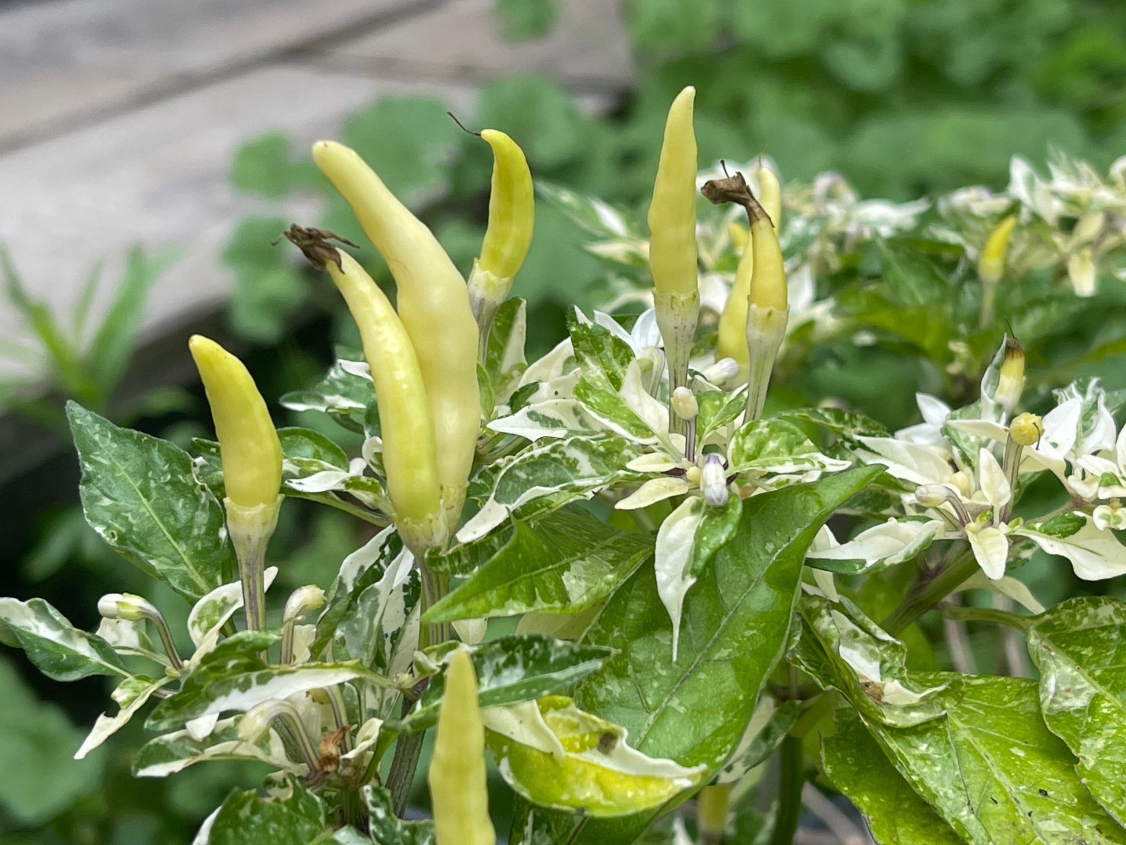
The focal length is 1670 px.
Hey, how wide's the pepper stem near (x=252, y=553)? Give it in centimeters. Just the number.
0.4
What's the grasp width for the dried brown flower remnant near (x=316, y=245)? Give it in centimeters. Just the number.
0.5
How long is the dried brown flower remnant near (x=316, y=245) please? Give it in centimeters. Just the number.
1.0
I need the width of the yellow chili pepper near (x=421, y=313). Give it in centimeters. Just the number.
0.9
Find the true width of the leaf with white mottling near (x=247, y=680). Give it in centimeters. Just the number.
1.0
